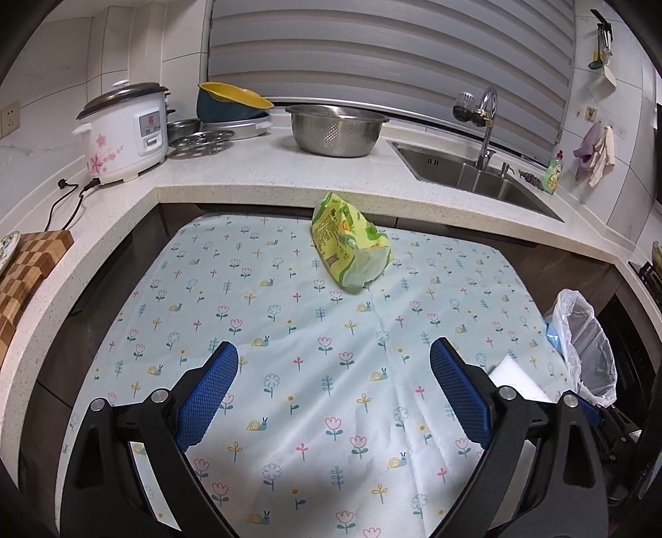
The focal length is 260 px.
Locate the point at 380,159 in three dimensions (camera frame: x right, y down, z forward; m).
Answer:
(0.127, -0.285, 0.616)

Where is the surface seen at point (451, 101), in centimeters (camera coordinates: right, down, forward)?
(48.7, -68.4, 79.2)

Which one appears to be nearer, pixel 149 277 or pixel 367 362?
pixel 367 362

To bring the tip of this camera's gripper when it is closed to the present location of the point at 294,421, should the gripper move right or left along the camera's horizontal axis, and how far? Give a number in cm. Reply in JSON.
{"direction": "left", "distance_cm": 3.5}

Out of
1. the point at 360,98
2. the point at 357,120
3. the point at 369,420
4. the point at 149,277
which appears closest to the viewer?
the point at 369,420

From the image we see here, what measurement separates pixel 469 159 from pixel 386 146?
42.4 cm

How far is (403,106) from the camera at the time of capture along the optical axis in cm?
83.4

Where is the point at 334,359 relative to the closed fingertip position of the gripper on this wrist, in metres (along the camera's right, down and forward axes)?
(0.003, 0.063, 0.135)

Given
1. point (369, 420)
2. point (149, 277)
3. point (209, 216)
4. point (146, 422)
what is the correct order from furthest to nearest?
point (209, 216)
point (149, 277)
point (369, 420)
point (146, 422)

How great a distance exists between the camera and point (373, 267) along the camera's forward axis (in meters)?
0.331

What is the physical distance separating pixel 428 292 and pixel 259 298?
0.240 metres

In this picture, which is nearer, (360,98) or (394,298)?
(394,298)

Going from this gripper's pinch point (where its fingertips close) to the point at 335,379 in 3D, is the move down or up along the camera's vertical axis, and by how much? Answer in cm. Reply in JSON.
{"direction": "down", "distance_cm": 8.0}

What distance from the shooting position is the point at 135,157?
0.409 meters

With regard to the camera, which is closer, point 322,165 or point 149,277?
point 149,277

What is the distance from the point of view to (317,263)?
0.389 m

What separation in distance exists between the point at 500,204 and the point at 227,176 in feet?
2.064

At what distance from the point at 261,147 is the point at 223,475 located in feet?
2.307

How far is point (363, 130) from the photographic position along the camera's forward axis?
0.545 metres

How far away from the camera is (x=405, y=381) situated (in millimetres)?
248

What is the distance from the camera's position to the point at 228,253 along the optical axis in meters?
0.391

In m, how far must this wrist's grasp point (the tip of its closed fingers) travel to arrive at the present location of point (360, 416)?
0.142

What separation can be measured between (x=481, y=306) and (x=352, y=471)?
298 mm

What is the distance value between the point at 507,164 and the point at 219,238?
41.89 inches

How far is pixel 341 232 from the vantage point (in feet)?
1.053

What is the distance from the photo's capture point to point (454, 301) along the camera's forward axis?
34.5cm

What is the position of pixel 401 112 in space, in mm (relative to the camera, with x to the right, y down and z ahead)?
(276, -618, 844)
